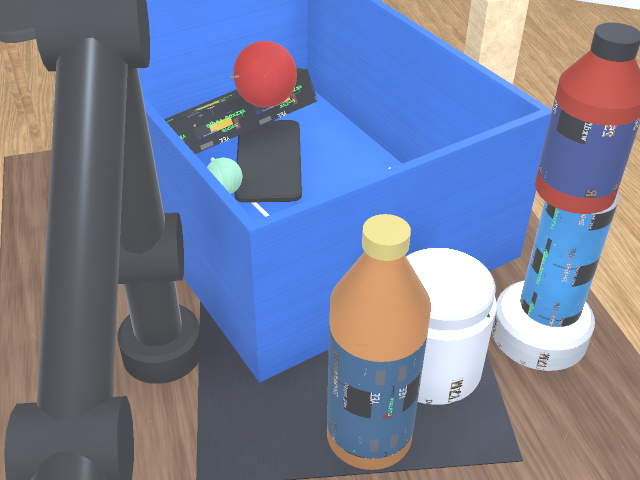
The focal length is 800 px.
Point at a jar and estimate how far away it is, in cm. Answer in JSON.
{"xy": [454, 322], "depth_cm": 59.4}
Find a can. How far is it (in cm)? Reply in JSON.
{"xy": [564, 264], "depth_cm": 63.0}
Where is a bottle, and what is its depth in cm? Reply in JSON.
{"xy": [592, 124], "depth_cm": 53.7}
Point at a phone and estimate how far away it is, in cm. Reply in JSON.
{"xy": [270, 163], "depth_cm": 88.8}
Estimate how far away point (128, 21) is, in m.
0.45
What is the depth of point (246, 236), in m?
0.57
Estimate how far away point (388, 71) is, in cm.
86.9
